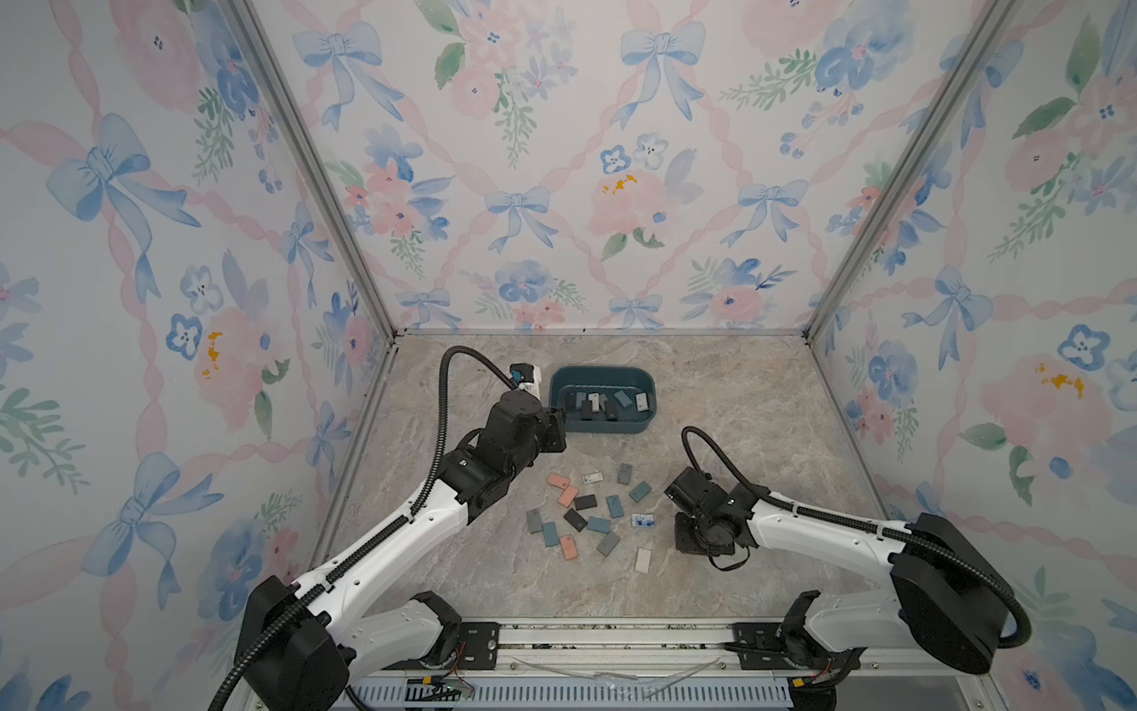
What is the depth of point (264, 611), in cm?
40.1
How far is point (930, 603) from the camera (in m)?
0.419
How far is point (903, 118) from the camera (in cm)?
84.0
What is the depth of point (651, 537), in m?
0.873
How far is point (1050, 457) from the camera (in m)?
0.631
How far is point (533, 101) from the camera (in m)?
0.827
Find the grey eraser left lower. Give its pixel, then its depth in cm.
(534, 519), 89.8 cm
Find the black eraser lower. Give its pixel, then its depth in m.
(576, 520), 0.893 m
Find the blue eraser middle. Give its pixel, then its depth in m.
(614, 505), 0.915 m
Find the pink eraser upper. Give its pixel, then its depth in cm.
(563, 481), 94.5 cm
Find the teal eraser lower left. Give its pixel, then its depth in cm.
(551, 540), 86.9 cm
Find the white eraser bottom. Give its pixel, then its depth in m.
(643, 557), 0.845 m
